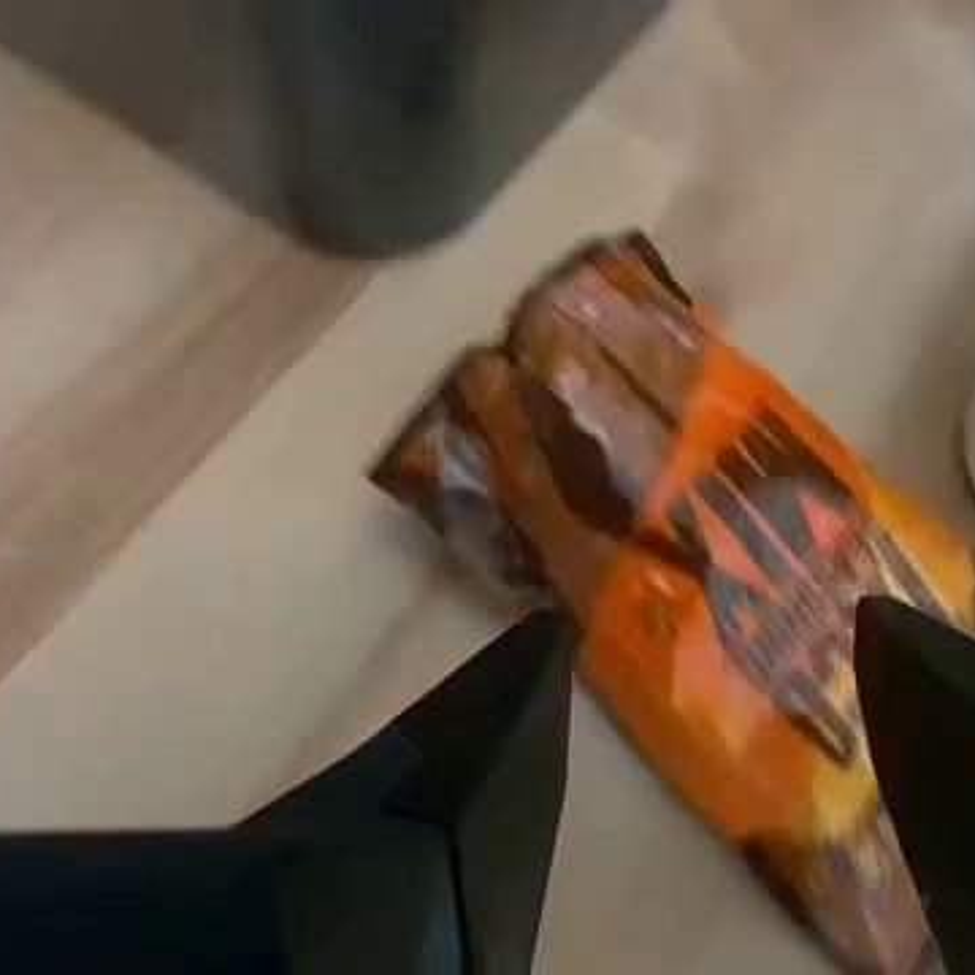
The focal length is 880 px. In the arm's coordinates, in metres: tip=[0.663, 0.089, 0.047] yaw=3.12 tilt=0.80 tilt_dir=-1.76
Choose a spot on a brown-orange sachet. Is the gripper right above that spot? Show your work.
Brown-orange sachet: pixel (740, 586)
Going straight down, the gripper lands at: (663, 680)
Gap right in the picture ≈ 0.011 m
Gap up in the picture ≈ 0.014 m
Picture right, in the arm's axes = (cos(yaw), sin(yaw)) = (cos(3.12), sin(3.12)) = (-1.000, 0.022)
Picture up, in the arm's axes = (-sin(yaw), cos(yaw)) = (-0.022, -1.000)
Move = gap right * picture right + gap up * picture up = 0.011 * (-1.000, 0.022) + 0.014 * (-0.022, -1.000) = (-0.011, -0.014) m
Target = tip + move = (0.663, 0.089) + (-0.011, -0.014) = (0.652, 0.075) m
Distance to move = sqrt((-0.011)^2 + (-0.014)^2) = 0.018 m
Lined up (within 0.02 m)? 0.018 < 0.02, so yes
